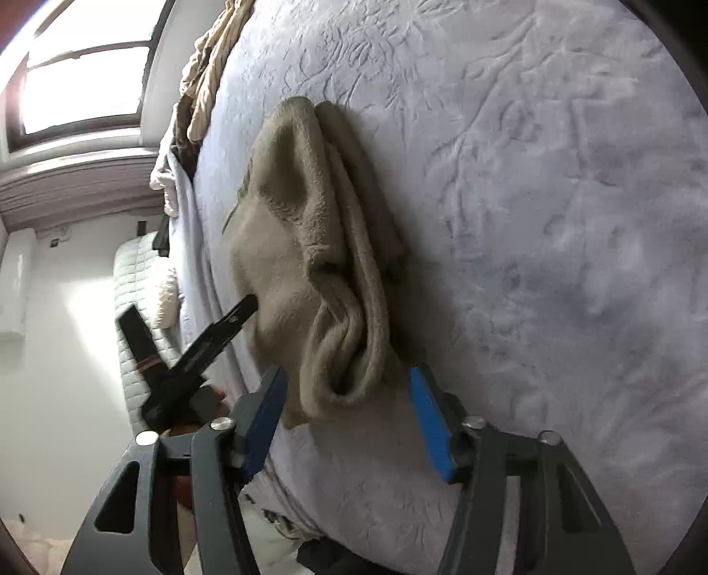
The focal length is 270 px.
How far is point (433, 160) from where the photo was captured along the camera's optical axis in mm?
138

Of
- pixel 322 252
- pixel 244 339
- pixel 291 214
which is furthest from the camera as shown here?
pixel 244 339

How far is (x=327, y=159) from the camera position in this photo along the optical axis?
17.1 centimetres

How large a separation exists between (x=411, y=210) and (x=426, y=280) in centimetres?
4.4

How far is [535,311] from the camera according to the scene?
106 millimetres

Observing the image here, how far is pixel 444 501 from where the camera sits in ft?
0.501

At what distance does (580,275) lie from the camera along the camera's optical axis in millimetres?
86

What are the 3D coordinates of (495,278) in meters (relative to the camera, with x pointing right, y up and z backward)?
(0.073, 0.011, -0.122)

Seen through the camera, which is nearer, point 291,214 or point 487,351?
point 487,351

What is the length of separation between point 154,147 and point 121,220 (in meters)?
0.762

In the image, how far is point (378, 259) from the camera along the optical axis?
0.168 m

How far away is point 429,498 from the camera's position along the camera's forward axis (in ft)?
0.535

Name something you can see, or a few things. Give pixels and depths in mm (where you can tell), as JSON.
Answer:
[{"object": "window", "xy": [84, 74]}, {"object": "garment", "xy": [336, 283], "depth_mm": 165}]

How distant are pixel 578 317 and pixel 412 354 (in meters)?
0.105

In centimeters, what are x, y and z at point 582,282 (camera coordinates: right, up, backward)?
(10.2, 0.8, -8.5)

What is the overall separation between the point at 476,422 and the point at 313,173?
0.170m

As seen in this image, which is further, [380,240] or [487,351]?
[380,240]

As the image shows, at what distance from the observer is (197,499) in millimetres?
44
